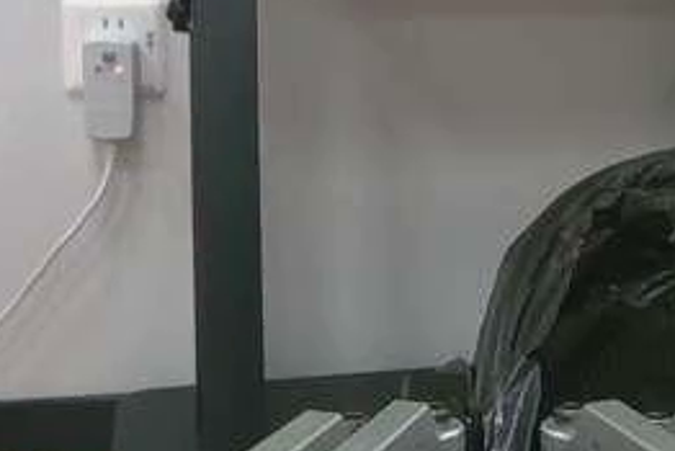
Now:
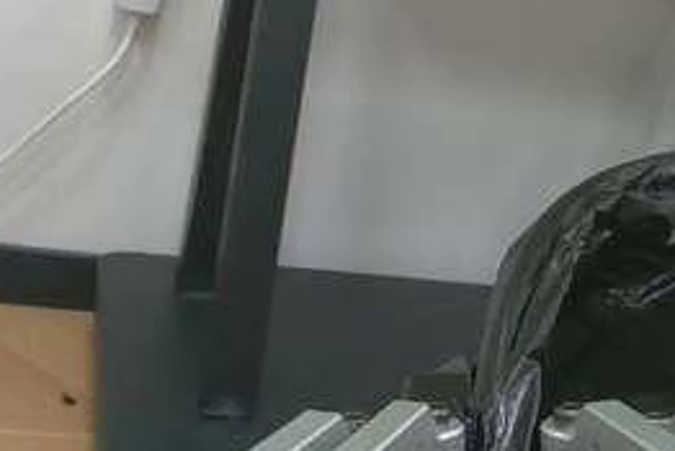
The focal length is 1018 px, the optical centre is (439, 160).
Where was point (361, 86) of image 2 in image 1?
[368, 170]
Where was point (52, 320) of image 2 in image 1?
out of view
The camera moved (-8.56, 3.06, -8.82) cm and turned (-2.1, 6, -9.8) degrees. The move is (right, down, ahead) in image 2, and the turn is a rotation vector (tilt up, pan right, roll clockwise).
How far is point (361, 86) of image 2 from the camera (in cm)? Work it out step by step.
Same point in image 1: (368, 170)
Lens distortion: small
With the camera's turn undone = (368, 170) rotated by (2.1, -6, 9.8) degrees = (263, 111)
Parallax in x = 263 - 361 = -98 px
Pixels from centre = 263 - 439 = -176 px
Depth = (focal length · move right - pixels from centre · move ahead) / parallax = (1018 · (-8.56) - (-176) · (-8.82)) / (-98) = (-8714.08 - 1552.32) / (-98) = -10266.4 / (-98) = 104.8 cm
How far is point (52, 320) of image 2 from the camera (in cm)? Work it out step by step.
Same point in image 1: out of view, so can't triangulate
Depth by eye ≈ 99.3 cm
